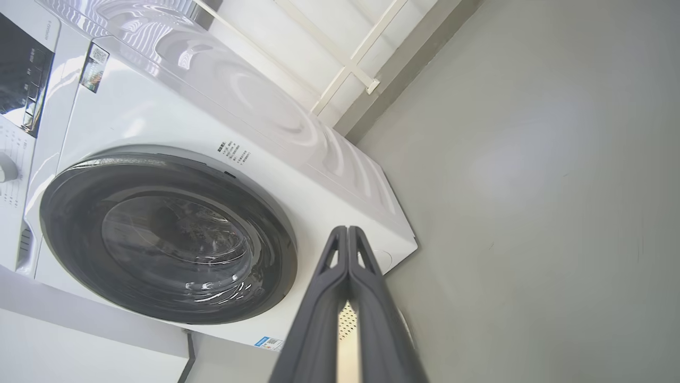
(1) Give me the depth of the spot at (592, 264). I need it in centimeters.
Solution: Around 35.1 cm.
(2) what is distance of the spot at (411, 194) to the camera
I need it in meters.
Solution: It's about 0.742 m away.
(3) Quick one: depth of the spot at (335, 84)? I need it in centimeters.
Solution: Looks like 110.8 cm.
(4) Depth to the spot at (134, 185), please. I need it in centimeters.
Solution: The spot at (134, 185) sits about 41.3 cm away.
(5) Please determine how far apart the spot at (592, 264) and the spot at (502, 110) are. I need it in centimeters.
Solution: They're about 41.2 cm apart.
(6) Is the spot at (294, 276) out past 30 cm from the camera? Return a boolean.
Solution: true
